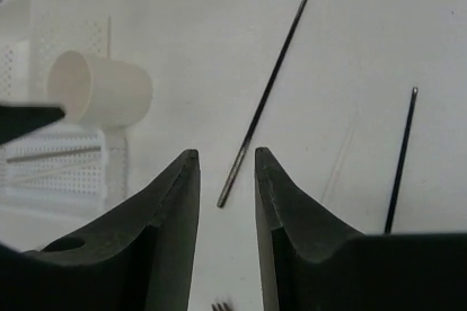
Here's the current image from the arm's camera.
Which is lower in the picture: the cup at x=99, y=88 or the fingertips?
the fingertips
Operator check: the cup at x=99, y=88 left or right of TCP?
left
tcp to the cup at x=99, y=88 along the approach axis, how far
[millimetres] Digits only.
202
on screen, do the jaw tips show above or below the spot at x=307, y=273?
above
